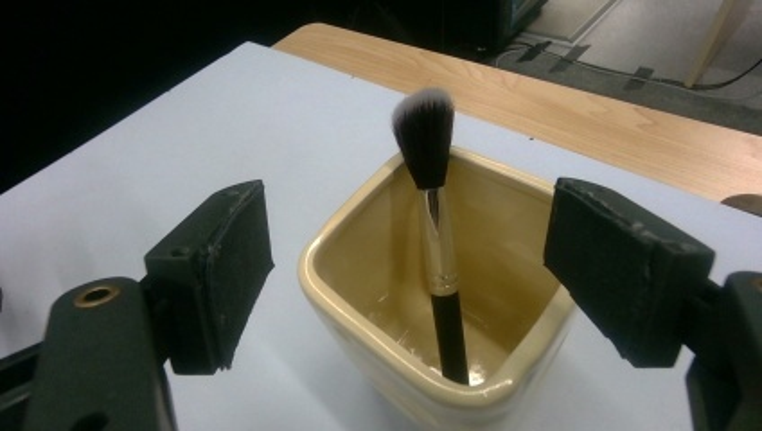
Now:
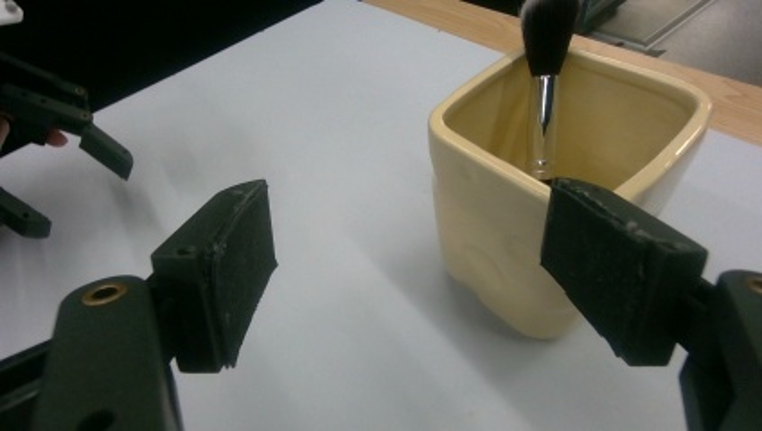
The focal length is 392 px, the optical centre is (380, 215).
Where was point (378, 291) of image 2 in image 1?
[298, 411]
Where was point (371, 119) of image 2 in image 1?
[285, 189]
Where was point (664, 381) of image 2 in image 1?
out of view
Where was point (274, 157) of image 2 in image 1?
hidden
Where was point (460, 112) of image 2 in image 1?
[338, 241]
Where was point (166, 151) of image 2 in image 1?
[60, 251]
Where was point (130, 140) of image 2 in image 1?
[17, 241]
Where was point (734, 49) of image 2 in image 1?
[649, 39]
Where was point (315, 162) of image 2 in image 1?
hidden
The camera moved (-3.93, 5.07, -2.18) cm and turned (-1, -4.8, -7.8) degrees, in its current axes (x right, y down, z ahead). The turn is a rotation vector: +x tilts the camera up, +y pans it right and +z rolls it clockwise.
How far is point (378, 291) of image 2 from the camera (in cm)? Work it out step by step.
In image 1: (298, 411)
Lens distortion: small
With the camera's turn undone = (298, 411) rotated by (1, 4.8, 7.8) degrees = (308, 389)
Shift in y = 389 - 291 = 98 px
Pixels from centre = 389 - 215 = 174 px
Depth = (focal length × move down - pixels from centre × move ahead) / shift = (392 × 5.07 - 174 × (-2.18)) / 98 = (1987.44 - (-379.32)) / 98 = 2366.76 / 98 = 24.2 cm
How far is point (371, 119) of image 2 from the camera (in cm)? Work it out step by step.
In image 1: (285, 189)
Lens distortion: small
With the camera's turn undone = (285, 189) rotated by (1, 4.8, 7.8) degrees = (324, 172)
Shift in y = 172 - 119 = 53 px
Pixels from centre = 172 - 215 = -43 px
Depth = (focal length × move down - pixels from centre × move ahead) / shift = (392 × 5.07 - (-43) × (-2.18)) / 53 = (1987.44 - 93.74) / 53 = 1893.7 / 53 = 35.7 cm
